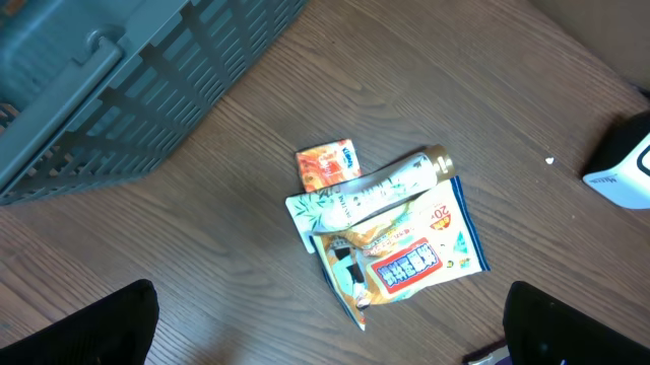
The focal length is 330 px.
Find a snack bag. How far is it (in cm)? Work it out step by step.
Position in the image: (411, 248)
Edges: (385, 212), (418, 290)
Size in the image = √((418 - 385)² + (290 - 212)²) = 85 px
Physical size ≈ 10.4 cm
Distance from the camera = focal length · physical size / size in the image = 330 · 10.4 / 85 = 40.4 cm
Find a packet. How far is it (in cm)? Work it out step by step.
Position in the image: (328, 162)
Edges: (300, 173), (356, 156)
Size in the image = √((356 - 300)² + (173 - 156)²) = 59 px
Physical size ≈ 7.3 cm
Distance from the camera = focal length · physical size / size in the image = 330 · 7.3 / 59 = 40.8 cm
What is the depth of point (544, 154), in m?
0.473
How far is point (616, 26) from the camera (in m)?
0.437
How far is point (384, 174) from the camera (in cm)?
42.0
